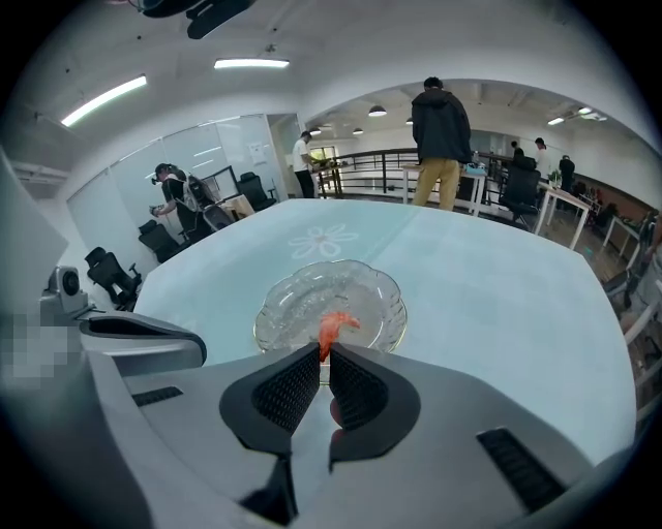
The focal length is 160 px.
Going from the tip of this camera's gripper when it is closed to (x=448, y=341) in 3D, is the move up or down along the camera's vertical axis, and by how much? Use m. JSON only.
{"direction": "down", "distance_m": 0.021}

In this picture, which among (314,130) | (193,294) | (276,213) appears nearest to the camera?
(193,294)

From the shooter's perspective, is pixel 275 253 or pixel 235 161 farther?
pixel 235 161

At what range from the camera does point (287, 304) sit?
191mm

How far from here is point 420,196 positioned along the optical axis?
139.9 cm

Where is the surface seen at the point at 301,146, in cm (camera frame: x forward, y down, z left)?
(242.7, -217.2, 50.3)

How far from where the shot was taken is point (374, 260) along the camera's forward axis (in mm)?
244

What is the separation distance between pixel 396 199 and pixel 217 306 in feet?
10.37

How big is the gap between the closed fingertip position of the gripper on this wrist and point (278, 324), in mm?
84

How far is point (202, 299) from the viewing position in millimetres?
246

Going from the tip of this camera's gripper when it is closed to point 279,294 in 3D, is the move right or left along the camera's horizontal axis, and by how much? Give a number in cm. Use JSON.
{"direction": "left", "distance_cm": 5.6}

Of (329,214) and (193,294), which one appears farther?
(329,214)

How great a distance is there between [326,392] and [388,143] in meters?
5.96

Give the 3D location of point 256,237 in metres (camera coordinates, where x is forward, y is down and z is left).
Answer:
(0.442, -0.085, 0.220)

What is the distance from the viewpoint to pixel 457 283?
0.562 ft

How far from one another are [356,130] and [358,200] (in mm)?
5694

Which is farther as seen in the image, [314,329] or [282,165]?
[282,165]

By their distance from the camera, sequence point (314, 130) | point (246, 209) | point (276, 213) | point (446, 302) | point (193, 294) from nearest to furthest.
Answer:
point (446, 302)
point (193, 294)
point (276, 213)
point (246, 209)
point (314, 130)

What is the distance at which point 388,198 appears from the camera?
282.4cm

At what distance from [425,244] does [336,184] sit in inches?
131.79

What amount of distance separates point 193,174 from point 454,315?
11.818ft

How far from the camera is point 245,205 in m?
2.25

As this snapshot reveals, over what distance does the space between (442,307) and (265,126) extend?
159.52 inches

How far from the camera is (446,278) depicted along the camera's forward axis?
0.600 ft

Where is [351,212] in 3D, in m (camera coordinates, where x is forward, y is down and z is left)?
(0.445, -0.156, -0.065)

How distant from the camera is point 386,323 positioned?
5.47 inches

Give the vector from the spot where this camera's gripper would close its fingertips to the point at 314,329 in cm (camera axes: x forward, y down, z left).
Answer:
(5.6, 1.6, 0.8)
